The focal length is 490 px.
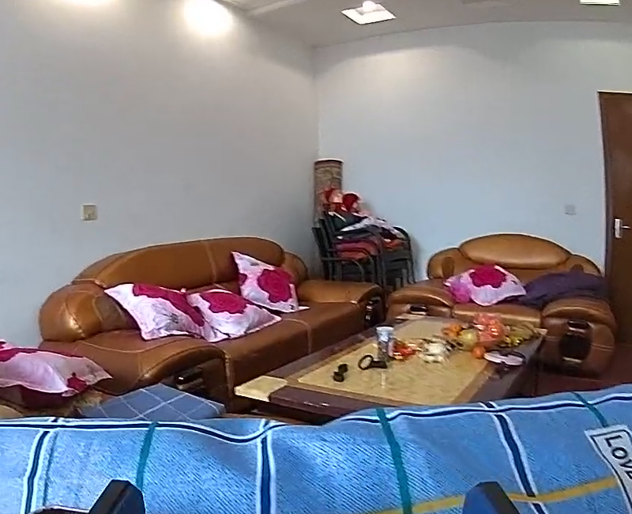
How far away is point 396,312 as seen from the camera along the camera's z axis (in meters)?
3.249

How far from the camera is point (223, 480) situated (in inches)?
9.81

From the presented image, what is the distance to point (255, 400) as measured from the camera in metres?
1.388

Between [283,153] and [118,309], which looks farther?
[283,153]

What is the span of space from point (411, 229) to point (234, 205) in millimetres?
1579

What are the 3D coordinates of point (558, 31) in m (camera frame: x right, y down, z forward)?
(2.064, -2.061, 3.525)

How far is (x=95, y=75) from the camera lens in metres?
2.539

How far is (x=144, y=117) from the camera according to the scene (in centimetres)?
287.9

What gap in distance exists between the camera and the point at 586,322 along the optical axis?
261.0 cm

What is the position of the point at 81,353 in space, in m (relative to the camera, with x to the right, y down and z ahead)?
(-0.991, 0.373, 1.856)

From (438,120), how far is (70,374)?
3.667 meters

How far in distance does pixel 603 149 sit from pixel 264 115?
2.791m

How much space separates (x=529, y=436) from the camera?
0.266 metres

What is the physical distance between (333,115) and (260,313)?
2.628m

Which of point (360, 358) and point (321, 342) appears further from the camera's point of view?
point (321, 342)

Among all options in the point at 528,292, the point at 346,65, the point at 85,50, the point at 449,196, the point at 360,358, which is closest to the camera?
the point at 360,358

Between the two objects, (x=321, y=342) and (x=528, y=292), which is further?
(x=528, y=292)

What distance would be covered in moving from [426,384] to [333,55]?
3.936 meters

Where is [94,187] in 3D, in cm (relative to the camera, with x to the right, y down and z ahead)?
(-124.3, -43.8, 255.6)

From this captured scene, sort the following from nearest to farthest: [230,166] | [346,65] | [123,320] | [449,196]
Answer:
[123,320], [230,166], [449,196], [346,65]

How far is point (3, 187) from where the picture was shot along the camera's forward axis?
6.794 feet

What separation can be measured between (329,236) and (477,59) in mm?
2085

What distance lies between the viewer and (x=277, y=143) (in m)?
4.067
